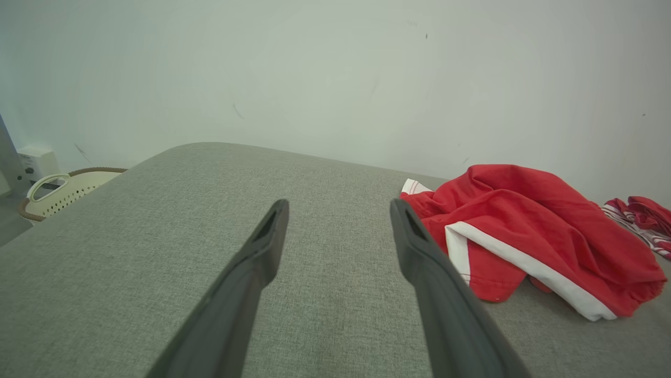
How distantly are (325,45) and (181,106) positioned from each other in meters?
0.36

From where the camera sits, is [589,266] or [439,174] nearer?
[589,266]

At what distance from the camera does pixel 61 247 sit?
0.714 feet

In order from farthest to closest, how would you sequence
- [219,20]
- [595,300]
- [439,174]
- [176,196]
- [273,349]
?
[439,174], [219,20], [176,196], [595,300], [273,349]

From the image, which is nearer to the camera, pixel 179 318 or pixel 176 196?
pixel 179 318

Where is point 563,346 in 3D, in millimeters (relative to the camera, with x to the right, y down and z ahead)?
(186, 134, 193)

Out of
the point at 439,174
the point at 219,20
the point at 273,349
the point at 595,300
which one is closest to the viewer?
the point at 273,349

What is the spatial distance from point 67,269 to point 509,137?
75.2 cm

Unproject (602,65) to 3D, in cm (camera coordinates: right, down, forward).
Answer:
(56.8, -24.2, 50.3)

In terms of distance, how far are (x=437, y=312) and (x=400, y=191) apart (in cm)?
31.2

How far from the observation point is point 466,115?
0.56 metres

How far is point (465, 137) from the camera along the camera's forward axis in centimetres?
58.7

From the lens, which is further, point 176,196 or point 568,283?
point 176,196

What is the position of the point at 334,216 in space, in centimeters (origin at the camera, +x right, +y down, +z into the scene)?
(0.1, 4.0, 29.1)

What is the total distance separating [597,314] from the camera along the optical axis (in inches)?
8.06

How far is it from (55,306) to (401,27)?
61.5 cm

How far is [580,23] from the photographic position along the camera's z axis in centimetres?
47.7

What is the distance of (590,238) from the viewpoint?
0.751 ft

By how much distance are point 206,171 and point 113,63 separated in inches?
18.22

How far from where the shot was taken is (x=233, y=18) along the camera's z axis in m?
0.51

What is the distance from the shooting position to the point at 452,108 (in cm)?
56.1

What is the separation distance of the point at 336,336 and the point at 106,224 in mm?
245

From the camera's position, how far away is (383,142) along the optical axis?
0.60 metres
